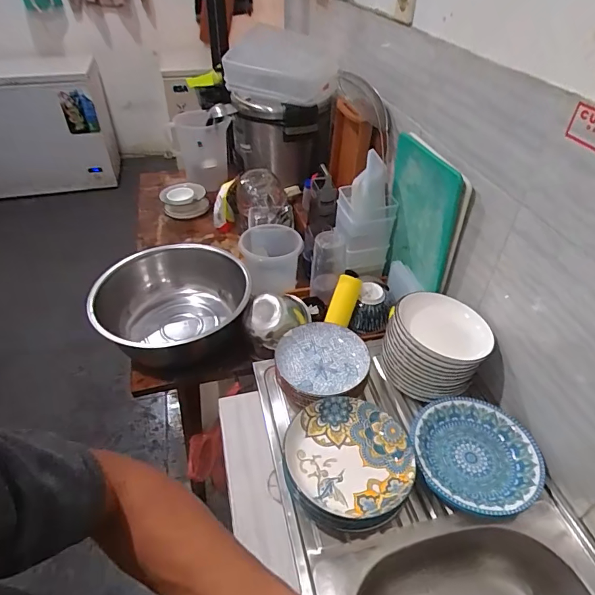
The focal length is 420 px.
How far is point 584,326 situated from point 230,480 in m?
0.666

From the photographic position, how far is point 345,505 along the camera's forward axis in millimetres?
682

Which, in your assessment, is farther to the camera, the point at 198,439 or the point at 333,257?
the point at 198,439

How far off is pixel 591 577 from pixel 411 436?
333 mm

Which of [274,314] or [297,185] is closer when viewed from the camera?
[274,314]

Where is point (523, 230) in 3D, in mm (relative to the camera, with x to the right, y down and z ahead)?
(410, -122, 766)

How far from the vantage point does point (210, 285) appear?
117.7cm

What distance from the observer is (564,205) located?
0.668 m

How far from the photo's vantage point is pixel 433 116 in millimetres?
992

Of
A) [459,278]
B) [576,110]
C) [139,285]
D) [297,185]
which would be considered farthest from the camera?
[297,185]

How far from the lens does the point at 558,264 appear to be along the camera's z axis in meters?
0.685

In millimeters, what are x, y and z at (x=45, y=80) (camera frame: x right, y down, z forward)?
(-1383, -1192, 2321)

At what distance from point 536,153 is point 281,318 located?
0.612 meters

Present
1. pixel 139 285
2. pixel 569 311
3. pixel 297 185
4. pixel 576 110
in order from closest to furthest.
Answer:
pixel 576 110 → pixel 569 311 → pixel 139 285 → pixel 297 185

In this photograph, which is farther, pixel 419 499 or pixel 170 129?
pixel 170 129

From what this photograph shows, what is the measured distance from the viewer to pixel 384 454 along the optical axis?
75.8cm

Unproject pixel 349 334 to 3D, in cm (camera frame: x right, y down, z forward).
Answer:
(11.6, 8.1, 93.8)

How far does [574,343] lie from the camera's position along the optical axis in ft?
2.323

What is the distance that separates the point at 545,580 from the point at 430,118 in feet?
3.145

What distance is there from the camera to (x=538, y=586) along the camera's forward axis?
71.8 cm

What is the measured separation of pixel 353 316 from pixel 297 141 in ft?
2.347

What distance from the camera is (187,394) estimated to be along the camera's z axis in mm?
1048

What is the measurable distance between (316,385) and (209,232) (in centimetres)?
77.6
